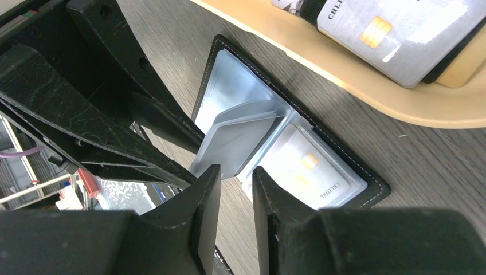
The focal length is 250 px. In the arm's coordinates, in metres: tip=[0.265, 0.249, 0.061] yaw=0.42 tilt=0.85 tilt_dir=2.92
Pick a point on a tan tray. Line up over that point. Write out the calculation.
Tan tray: at (432, 105)
Spot straight below the gripper: (273, 149)
Error right in the picture ≈ 0.082 m
Error up in the picture ≈ 0.052 m
Picture right, in the arm's axes = (cos(yaw), sin(yaw)) = (cos(0.42), sin(0.42)) = (0.913, 0.408)
Picture up, in the arm's axes = (-sin(yaw), cos(yaw)) = (-0.408, 0.913)
Move = error right × picture right + error up × picture up = 0.082 × (0.913, 0.408) + 0.052 × (-0.408, 0.913) = (0.054, 0.081) m
Target = tip + move = (0.265, 0.249) + (0.054, 0.081) = (0.319, 0.330) m
Length of the move = √(0.054² + 0.081²) = 0.097 m
Lined up before moving (within 0.02 m)? 0.097 ≥ 0.02, so no
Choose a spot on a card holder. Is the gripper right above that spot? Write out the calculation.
Card holder: at (236, 84)
Spot straight below the gripper: (273, 149)
Error right in the picture ≈ -0.038 m
Error up in the picture ≈ 0.041 m
Picture right, in the arm's axes = (cos(yaw), sin(yaw)) = (cos(0.42), sin(0.42)) = (0.913, 0.408)
Picture up, in the arm's axes = (-sin(yaw), cos(yaw)) = (-0.408, 0.913)
Move = error right × picture right + error up × picture up = -0.038 × (0.913, 0.408) + 0.041 × (-0.408, 0.913) = (-0.051, 0.022) m
Target = tip + move = (0.265, 0.249) + (-0.051, 0.022) = (0.214, 0.271) m
Length of the move = √((-0.051)² + 0.022²) = 0.056 m
Lined up (within 0.02 m)? 0.056 ≥ 0.02, so no
